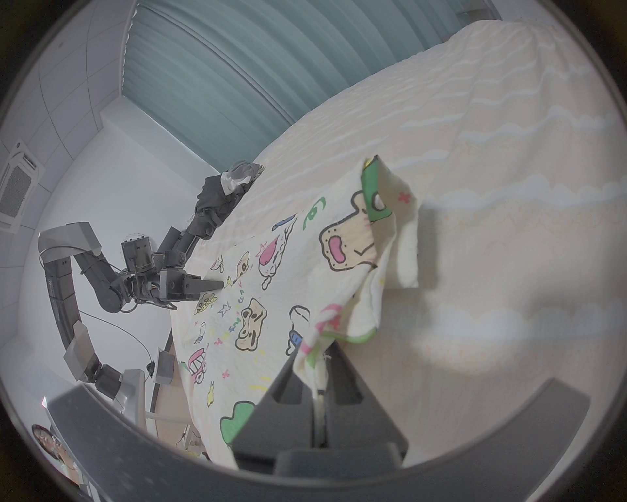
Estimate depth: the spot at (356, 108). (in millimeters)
366 millimeters
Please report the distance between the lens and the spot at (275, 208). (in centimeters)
31.2 centimeters
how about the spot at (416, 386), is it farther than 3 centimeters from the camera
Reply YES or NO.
YES
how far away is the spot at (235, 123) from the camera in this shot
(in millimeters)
1498 millimeters
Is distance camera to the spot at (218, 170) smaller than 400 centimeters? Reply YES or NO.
YES
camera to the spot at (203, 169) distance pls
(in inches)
86.5 inches
